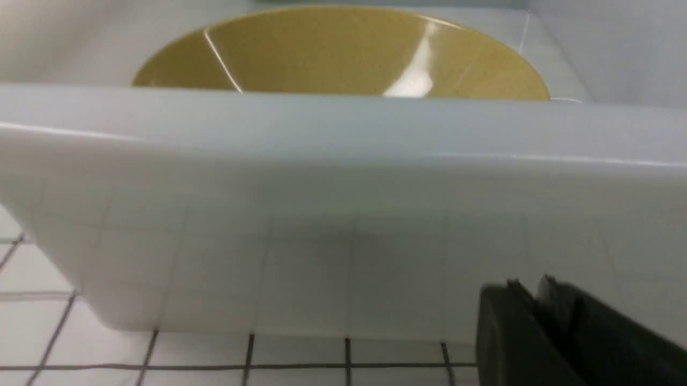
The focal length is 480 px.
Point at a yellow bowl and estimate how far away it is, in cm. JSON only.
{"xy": [342, 49], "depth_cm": 35.2}
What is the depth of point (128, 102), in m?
0.137
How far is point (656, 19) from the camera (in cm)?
34.7
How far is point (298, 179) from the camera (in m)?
0.128
